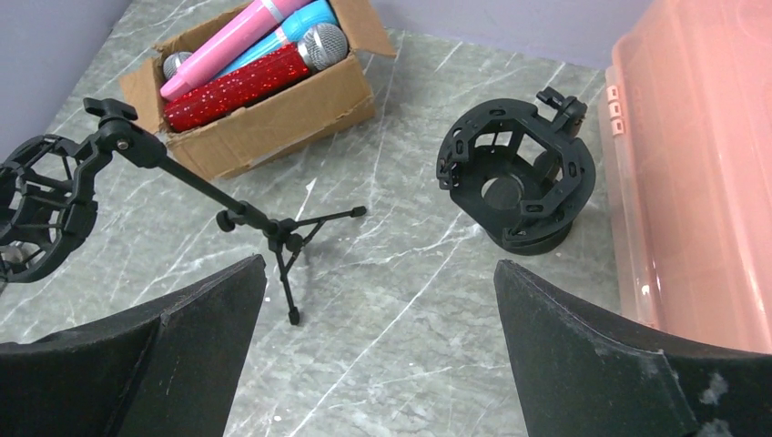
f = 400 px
Question: How far ahead along the tool axis is the brown cardboard box @ (269, 129) from the TCP? No need to be exact.
Answer: 30 centimeters forward.

Question: Looking at this frame, how far are the fingertips from the tripod stand @ (119, 137)? No need to be exact.
Answer: Approximately 19 centimeters.

Question: The gripper must shift which way to line up with the pink microphone @ (191, 68), left or right?
Answer: From what I can see, left.

Question: if the hand moves 66 centimeters straight ahead, does it still fall short of the pink microphone @ (191, 68)
Answer: no

